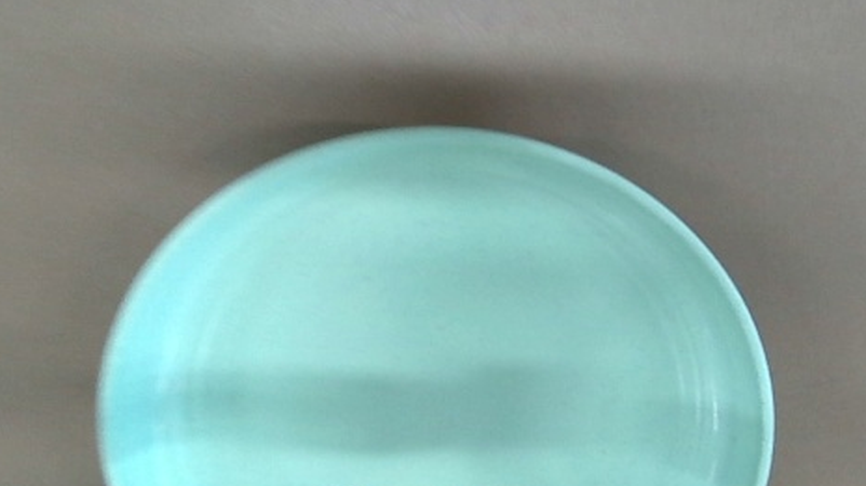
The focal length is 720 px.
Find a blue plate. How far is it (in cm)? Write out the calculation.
Position in the image: (449, 311)
Opposite edges: (103, 369), (766, 369)
Size in pixels = 766 − 103 = 663 px
Real size ≈ 18.6 cm
Depth = focal length × real size ÷ size in pixels = 720 × 18.6 ÷ 663 = 20.2 cm
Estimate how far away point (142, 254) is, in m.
0.217
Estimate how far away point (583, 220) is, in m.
0.199
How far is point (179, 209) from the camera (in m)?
0.212
